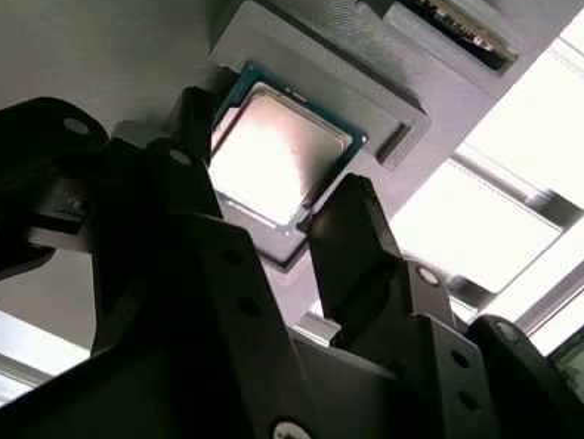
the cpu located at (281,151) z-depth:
15.4 centimetres
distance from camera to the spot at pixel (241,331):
7.6 centimetres
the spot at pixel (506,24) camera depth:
12.9 centimetres
